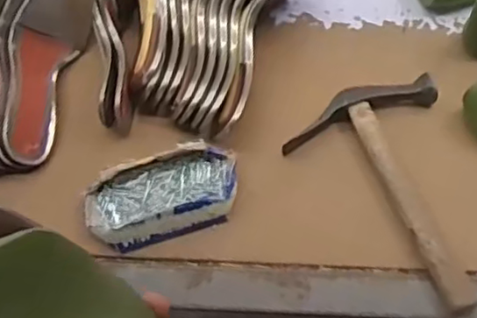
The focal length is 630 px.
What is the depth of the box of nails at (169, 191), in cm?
55.8
